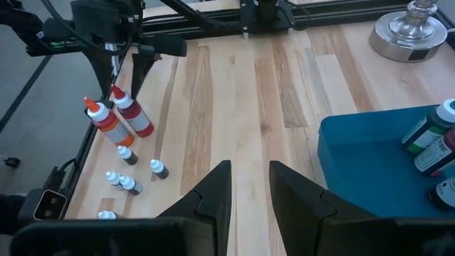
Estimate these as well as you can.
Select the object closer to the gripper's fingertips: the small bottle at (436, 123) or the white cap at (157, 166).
The white cap.
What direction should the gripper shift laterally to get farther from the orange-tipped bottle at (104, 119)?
Right.
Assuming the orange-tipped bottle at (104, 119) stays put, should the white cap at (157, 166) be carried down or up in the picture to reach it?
Up.
